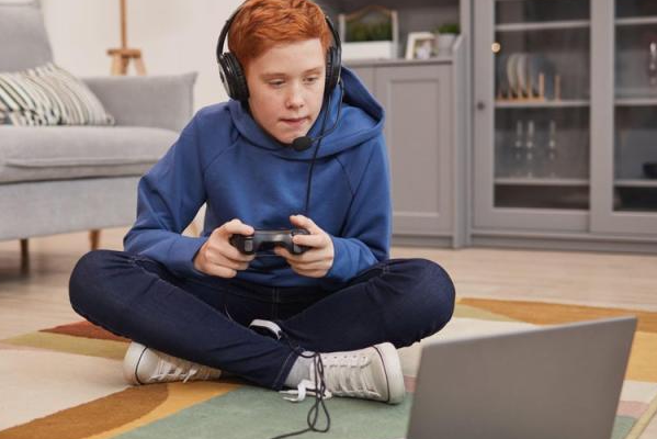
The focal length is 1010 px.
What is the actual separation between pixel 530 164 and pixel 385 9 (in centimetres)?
93

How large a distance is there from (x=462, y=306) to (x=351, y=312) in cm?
91

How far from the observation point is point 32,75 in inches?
127

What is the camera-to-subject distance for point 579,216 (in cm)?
376

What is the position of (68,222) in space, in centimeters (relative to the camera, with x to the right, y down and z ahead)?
(-74, 1, 286)

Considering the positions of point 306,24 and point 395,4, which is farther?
point 395,4

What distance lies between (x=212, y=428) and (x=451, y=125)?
8.64ft

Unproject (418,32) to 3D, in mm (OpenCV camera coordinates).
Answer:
(376, -784, 4249)

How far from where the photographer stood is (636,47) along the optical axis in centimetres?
372

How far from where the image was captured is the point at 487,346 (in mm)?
1016

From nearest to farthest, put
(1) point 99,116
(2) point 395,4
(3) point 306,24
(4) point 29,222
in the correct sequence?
1. (3) point 306,24
2. (4) point 29,222
3. (1) point 99,116
4. (2) point 395,4

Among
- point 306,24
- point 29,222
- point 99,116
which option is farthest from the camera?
point 99,116

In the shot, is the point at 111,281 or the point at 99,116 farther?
the point at 99,116

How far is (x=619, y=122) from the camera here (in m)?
3.73

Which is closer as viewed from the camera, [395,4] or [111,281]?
[111,281]

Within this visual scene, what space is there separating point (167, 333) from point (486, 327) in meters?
0.87

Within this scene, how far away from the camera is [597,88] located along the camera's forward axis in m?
3.72

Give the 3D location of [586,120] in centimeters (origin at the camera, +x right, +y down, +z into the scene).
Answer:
(95, -37, 379)

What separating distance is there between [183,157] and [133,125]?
1.80m

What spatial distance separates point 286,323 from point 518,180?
2380mm

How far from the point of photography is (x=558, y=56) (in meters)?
3.83

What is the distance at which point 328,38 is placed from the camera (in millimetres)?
1610

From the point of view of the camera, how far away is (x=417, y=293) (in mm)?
1586
